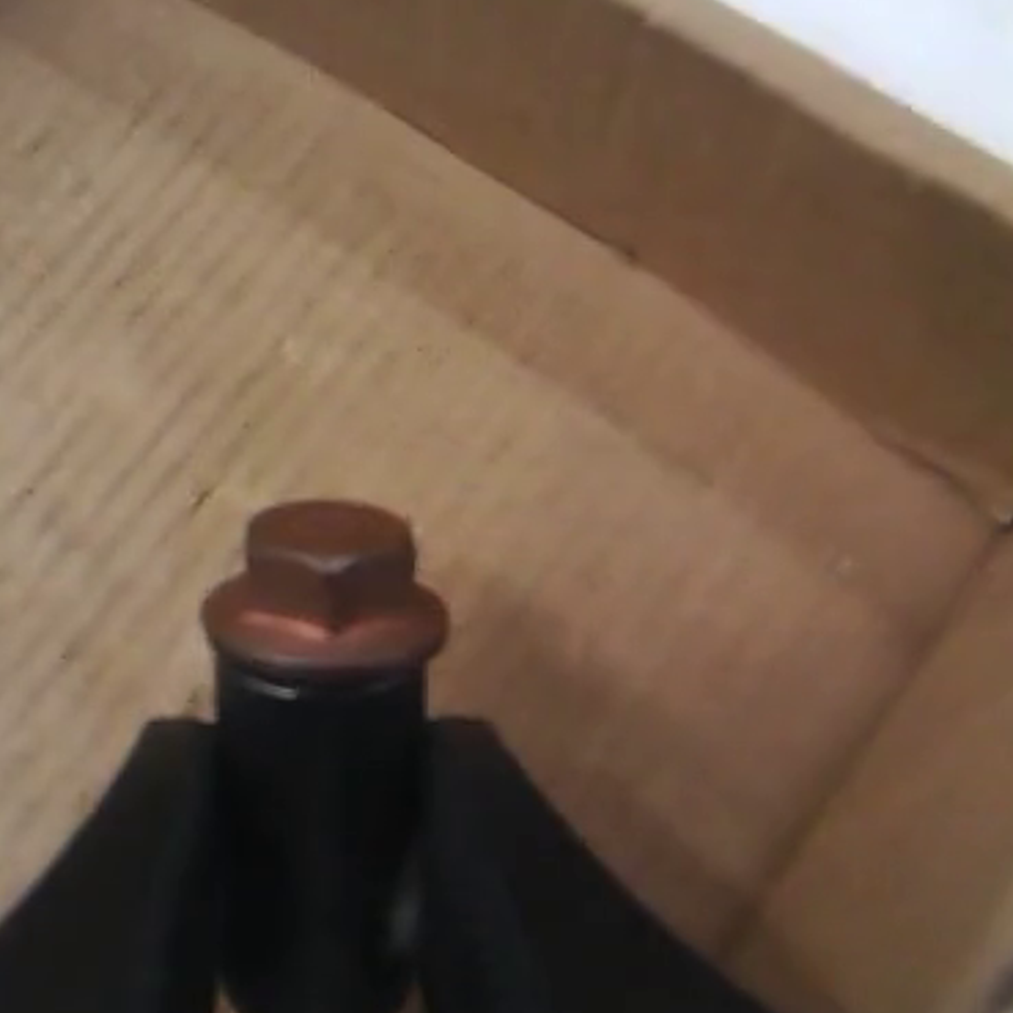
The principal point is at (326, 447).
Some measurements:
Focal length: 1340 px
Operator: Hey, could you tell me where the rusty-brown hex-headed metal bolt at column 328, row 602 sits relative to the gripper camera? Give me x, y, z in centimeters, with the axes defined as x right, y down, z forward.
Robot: (0.1, 1.2, 10.2)
